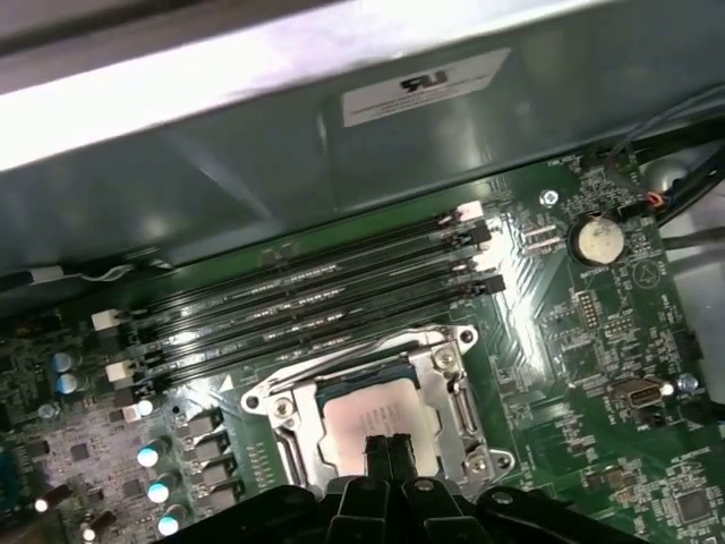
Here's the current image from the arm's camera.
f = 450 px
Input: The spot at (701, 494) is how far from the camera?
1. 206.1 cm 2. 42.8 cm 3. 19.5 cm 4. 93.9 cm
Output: 3
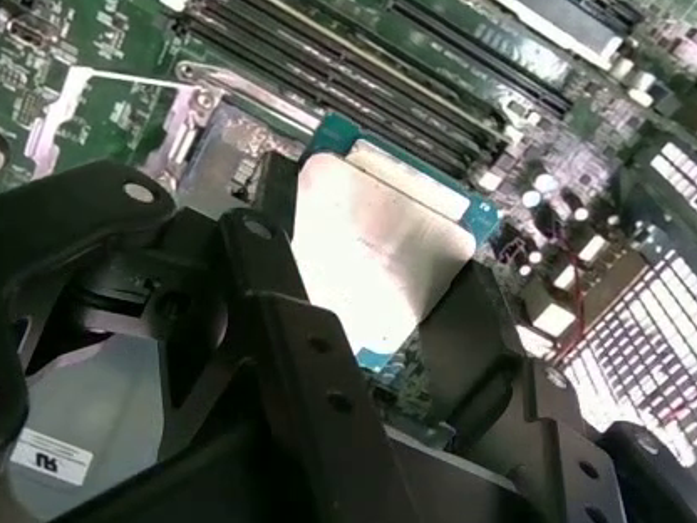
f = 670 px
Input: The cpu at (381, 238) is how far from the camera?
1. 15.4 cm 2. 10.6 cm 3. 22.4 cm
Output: 1
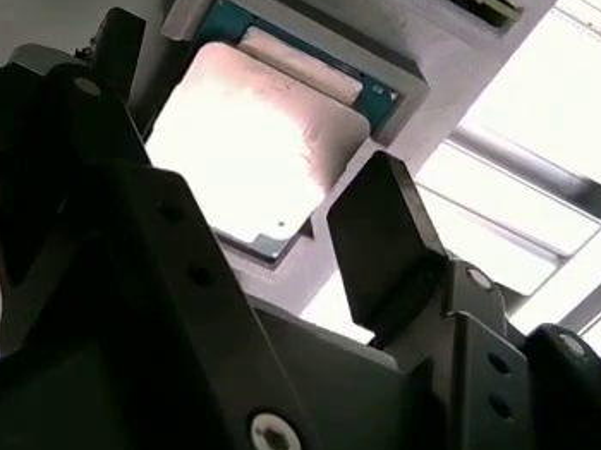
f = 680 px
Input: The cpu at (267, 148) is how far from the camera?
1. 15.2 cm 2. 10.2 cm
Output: 1
